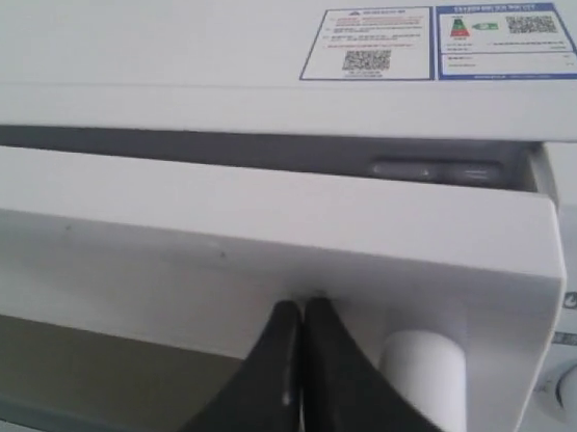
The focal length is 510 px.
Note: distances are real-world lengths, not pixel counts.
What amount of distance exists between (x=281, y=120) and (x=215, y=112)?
0.024m

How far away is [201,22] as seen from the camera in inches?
9.14

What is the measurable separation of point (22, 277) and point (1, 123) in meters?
0.063

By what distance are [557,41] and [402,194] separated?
0.104 metres

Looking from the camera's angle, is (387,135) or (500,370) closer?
(500,370)

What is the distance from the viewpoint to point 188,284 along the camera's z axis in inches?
5.11

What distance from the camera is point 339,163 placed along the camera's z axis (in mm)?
154

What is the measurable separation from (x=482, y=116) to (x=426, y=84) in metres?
0.025

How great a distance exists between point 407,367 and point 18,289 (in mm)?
112

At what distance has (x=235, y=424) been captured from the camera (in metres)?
0.070

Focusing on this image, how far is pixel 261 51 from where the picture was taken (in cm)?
19.9

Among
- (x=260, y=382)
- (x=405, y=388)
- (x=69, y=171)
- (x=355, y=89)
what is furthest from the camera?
(x=355, y=89)

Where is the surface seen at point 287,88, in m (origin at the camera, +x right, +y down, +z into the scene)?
(0.000, -0.043, 0.173)

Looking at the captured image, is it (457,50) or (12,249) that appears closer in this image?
(12,249)

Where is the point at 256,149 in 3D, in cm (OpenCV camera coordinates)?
(-1.0, -2.1, 15.8)

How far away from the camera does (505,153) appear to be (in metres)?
0.138

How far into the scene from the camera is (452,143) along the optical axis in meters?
0.141

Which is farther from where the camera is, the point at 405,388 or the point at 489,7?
the point at 489,7

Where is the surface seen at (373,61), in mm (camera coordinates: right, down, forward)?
(30, -55, 181)

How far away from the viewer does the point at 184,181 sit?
0.130 metres

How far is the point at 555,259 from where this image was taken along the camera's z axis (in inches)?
4.02

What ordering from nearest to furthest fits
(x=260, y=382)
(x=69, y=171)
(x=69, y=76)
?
(x=260, y=382) < (x=69, y=171) < (x=69, y=76)
